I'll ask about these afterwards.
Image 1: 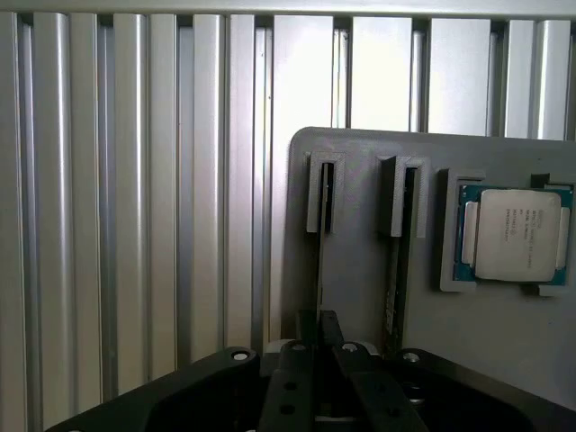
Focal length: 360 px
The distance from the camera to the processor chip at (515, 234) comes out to 16.1 cm.
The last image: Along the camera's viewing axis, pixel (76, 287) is 18.3 cm out.
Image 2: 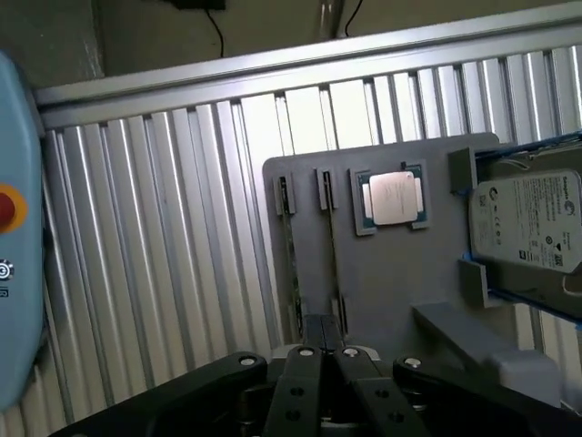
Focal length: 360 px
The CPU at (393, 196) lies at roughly 29.8 cm from the camera.
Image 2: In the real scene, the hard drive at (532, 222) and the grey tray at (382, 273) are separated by 12.3 cm, point to point.
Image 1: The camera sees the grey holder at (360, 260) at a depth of 17.6 cm.
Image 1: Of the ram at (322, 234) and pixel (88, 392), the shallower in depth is the ram at (322, 234).
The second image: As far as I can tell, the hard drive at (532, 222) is 22.8 cm from the camera.
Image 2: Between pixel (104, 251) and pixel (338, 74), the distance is 26.3 cm.
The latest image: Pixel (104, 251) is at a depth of 32.2 cm.
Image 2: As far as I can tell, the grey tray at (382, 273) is 31.4 cm from the camera.
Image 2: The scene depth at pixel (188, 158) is 31.8 cm.
